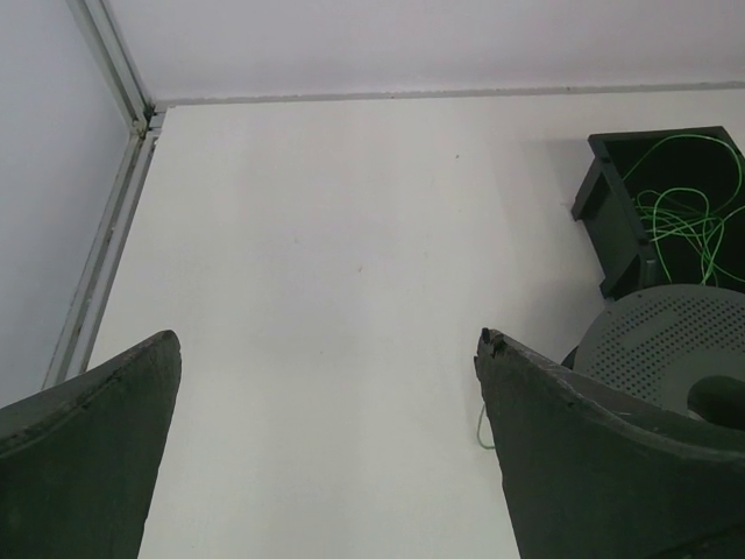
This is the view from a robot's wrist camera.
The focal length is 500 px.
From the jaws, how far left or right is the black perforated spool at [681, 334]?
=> The lateral offset of the black perforated spool at [681, 334] from the gripper fingertips is 0.248 m to the right.
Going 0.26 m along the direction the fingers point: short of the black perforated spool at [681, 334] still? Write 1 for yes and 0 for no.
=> 0
